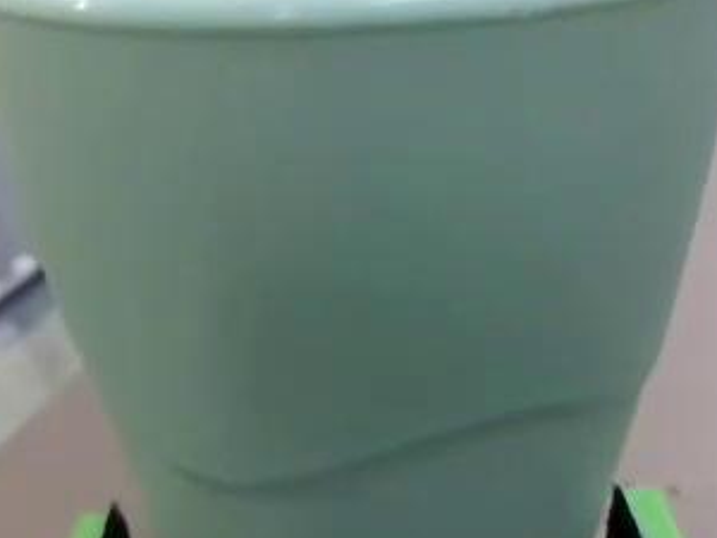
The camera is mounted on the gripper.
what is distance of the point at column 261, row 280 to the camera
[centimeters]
6.9 centimetres
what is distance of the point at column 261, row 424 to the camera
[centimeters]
8.1 centimetres
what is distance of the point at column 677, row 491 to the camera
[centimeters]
21.8 centimetres
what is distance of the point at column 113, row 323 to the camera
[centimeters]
8.0 centimetres
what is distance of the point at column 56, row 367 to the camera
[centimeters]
165.1 centimetres
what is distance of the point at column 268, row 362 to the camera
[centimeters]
7.5 centimetres
